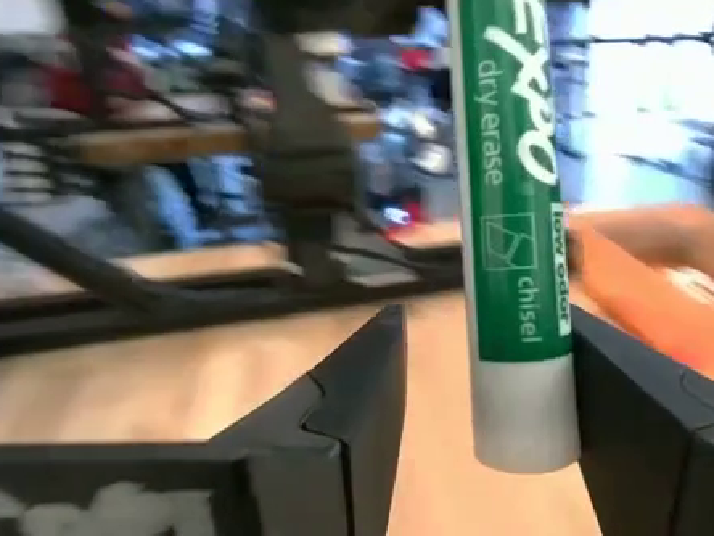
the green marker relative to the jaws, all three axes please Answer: Right 2 millimetres; up 24 millimetres; back 14 millimetres.
